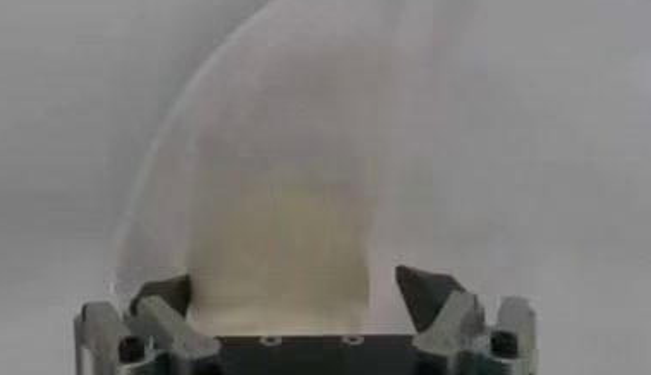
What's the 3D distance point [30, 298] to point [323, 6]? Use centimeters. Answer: about 17.1cm
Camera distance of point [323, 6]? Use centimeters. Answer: about 22.2cm
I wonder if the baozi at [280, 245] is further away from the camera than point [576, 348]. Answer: nope
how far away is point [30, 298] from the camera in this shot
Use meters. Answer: about 0.228m
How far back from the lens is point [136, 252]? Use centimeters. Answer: about 22.0cm
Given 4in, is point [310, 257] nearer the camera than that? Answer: nope
